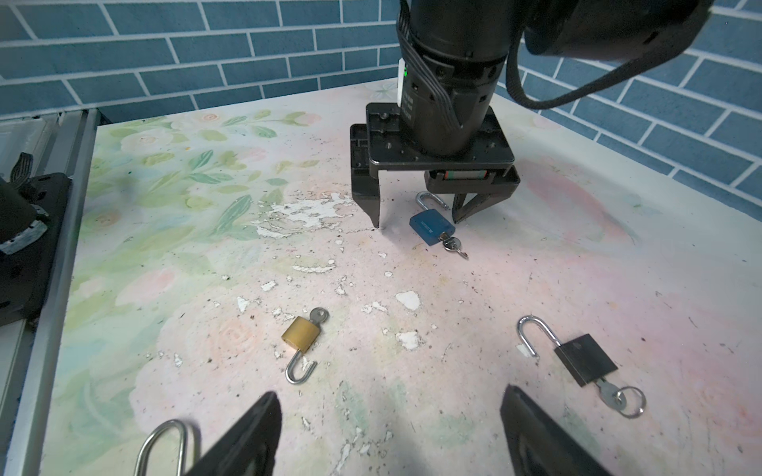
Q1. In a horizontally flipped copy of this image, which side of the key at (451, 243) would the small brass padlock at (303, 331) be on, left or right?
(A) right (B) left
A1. (A)

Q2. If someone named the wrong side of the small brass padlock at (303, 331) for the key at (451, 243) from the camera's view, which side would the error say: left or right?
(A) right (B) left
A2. (B)

